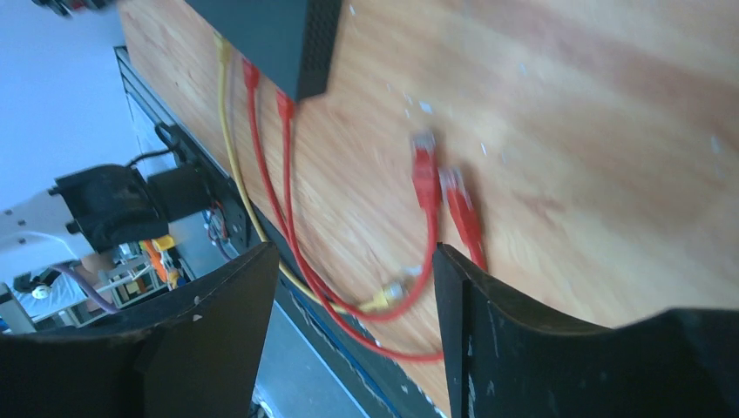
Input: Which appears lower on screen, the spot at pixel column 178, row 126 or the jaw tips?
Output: The jaw tips
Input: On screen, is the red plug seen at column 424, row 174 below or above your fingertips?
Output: Above
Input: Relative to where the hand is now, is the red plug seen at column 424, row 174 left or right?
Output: Right
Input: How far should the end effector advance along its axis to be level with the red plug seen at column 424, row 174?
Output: 2.3in
